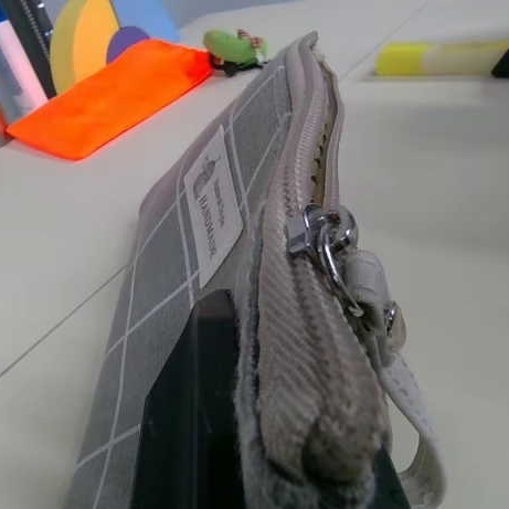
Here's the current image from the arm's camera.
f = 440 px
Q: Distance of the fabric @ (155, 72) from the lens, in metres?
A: About 0.457 m.
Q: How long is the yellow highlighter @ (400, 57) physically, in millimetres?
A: Best guess, 84 mm.
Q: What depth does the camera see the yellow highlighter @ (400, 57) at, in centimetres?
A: Approximately 32.6 cm.
